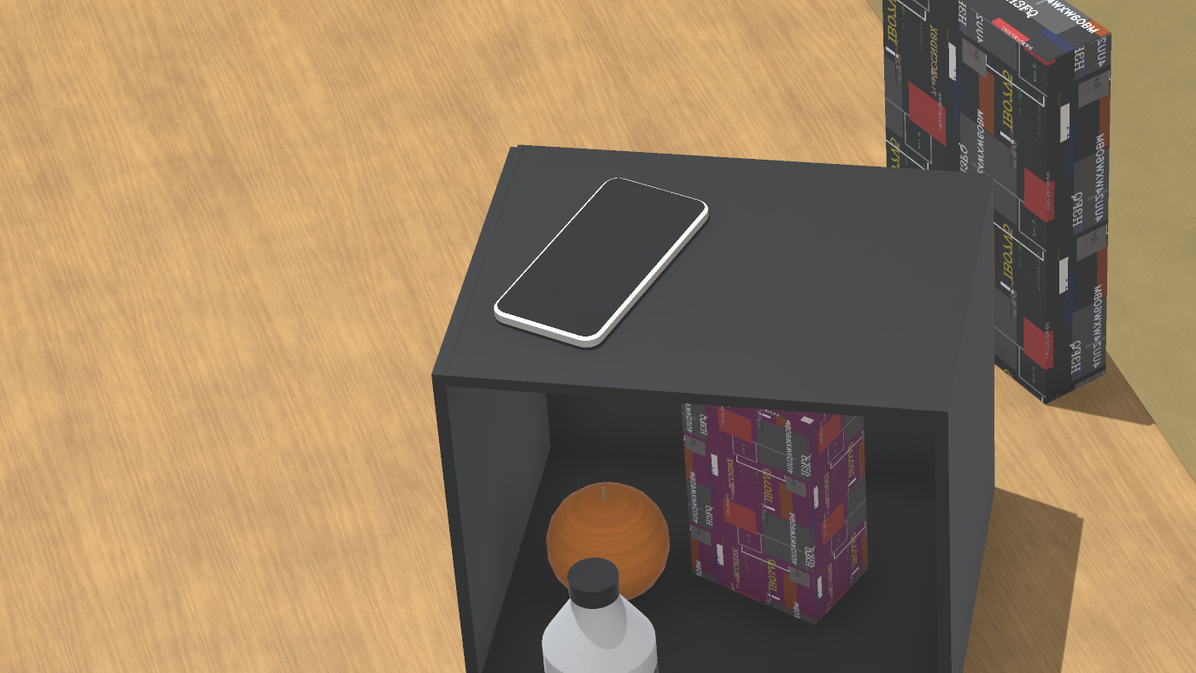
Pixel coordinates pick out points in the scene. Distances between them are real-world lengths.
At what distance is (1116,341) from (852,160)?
137.2cm

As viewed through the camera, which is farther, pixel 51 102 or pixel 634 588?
pixel 51 102

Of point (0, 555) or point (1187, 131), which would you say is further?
point (1187, 131)

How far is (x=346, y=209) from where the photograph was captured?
2.931 metres

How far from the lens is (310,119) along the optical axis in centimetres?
302.1

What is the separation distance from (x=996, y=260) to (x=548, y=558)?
36.1 centimetres

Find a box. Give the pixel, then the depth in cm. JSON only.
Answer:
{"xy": [776, 504], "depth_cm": 250.1}

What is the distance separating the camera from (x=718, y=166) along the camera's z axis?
2517 millimetres

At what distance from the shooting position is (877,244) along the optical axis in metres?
2.445

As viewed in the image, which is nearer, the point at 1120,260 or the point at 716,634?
the point at 716,634

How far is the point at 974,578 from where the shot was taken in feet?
8.364

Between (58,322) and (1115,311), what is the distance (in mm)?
1715

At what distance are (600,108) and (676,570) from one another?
0.523 meters

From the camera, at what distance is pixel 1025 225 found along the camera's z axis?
2639 mm

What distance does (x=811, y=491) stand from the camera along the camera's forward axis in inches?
97.56

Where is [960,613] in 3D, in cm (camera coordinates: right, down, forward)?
(22.1, 16.9, 247.7)

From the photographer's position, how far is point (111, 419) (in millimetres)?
2762

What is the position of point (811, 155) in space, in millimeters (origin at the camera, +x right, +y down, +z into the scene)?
(155, -131, 2947)
